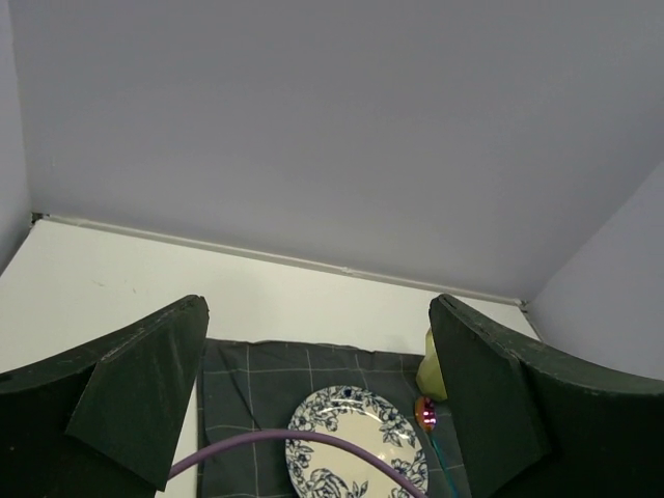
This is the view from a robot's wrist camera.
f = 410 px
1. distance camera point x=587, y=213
93.3 cm
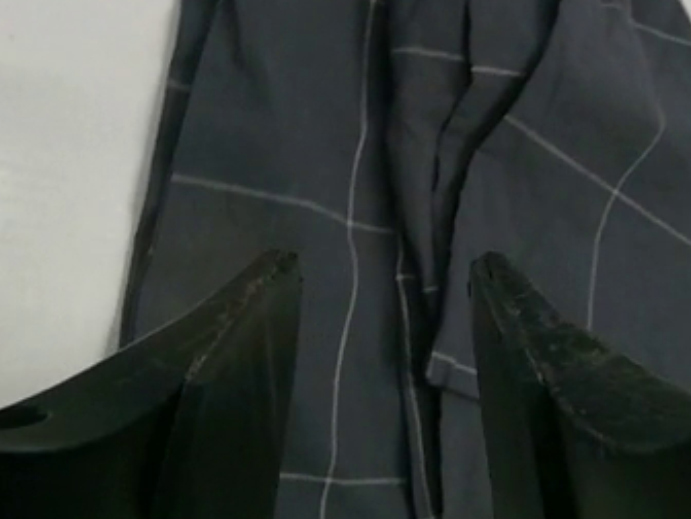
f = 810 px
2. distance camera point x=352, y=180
28.9 cm
